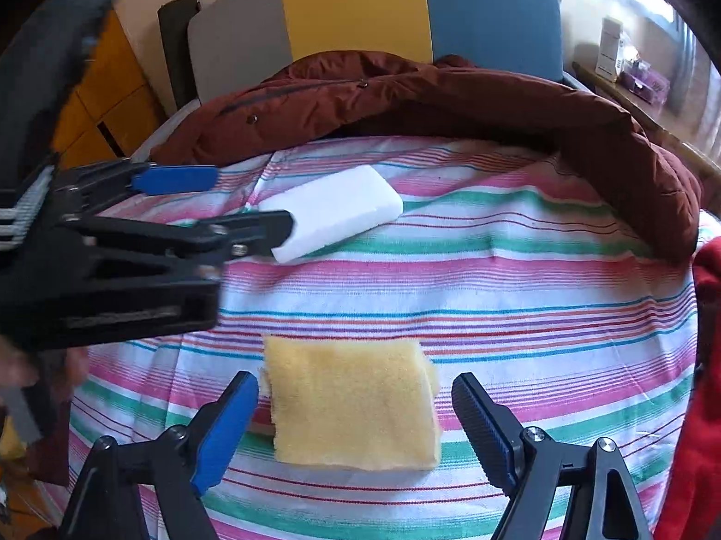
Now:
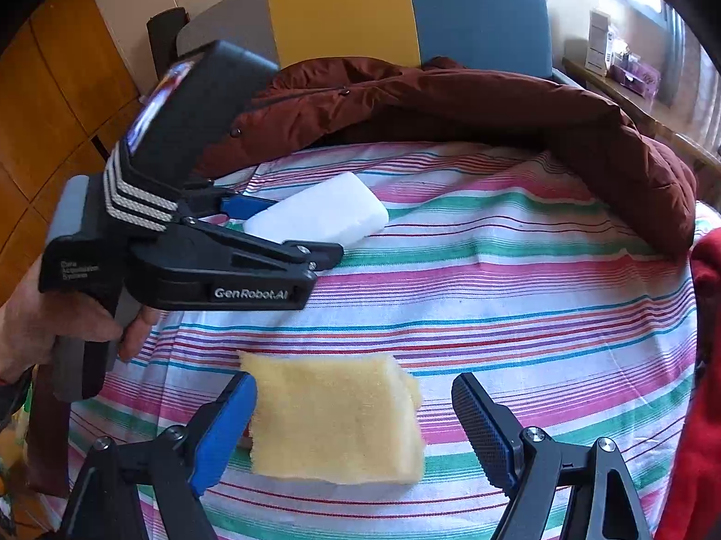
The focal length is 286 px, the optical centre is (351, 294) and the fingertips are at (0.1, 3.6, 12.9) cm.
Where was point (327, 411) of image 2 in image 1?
[351, 397]
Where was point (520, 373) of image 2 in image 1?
[531, 364]
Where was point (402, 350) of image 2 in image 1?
[420, 338]
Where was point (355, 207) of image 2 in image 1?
[372, 197]
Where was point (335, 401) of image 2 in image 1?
[359, 387]
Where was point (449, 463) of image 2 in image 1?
[464, 449]
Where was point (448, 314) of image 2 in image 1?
[464, 304]
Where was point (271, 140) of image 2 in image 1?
[287, 128]
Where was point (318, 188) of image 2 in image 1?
[335, 177]
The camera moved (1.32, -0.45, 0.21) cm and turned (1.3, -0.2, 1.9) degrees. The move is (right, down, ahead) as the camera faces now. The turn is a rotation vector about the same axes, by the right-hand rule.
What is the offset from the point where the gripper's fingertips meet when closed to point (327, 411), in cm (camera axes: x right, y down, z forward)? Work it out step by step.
In image 1: (351, 397)
Lens distortion: small
Corrected for the turn = (351, 397) rotated by (-1.3, 0.2, -1.9) degrees = (356, 404)
Shift in x = 356 - 327 = 29 px
Pixels from centre = 356 - 351 = 5 px
Depth = (focal length × move right - pixels from centre × move ahead) / shift = (286 × 1.32 - 5 × 0.21) / 29 = (377.52 - 1.05) / 29 = 376.47 / 29 = 13.0 cm
Right of the camera ≈ -1.1 cm
Down from the camera ≈ 5.7 cm
From the fingertips = (right, down, depth) - fingertips = (-1.1, 5.7, 13.0) - (0.1, 3.6, 12.9) = (-1.2, 2.1, 0.1) cm
Is that point where the fingertips would close? no
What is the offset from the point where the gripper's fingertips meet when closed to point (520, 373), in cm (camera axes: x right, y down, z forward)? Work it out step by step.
In image 1: (531, 364)
Lens distortion: too large to triangulate
Depth ≈ 14.5 cm
Right of the camera ≈ 10.2 cm
Down from the camera ≈ 4.8 cm
From the fingertips = (right, down, depth) - fingertips = (10.2, 4.8, 14.5) - (0.1, 3.6, 12.9) = (10.1, 1.2, 1.6) cm
Is that point where the fingertips would close? no
